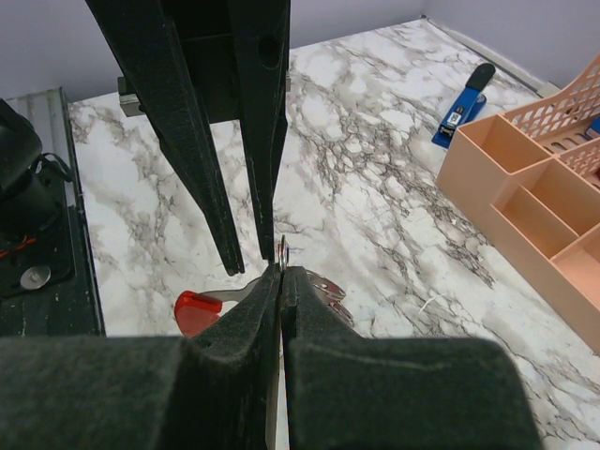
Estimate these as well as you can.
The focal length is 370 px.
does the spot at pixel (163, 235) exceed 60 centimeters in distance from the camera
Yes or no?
no

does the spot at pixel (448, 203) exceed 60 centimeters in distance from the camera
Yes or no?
no

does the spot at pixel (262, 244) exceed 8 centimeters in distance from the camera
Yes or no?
yes

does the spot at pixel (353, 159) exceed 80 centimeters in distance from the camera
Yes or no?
no

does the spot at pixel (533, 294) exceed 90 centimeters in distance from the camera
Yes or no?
no

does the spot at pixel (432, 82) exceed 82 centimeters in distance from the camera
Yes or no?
no

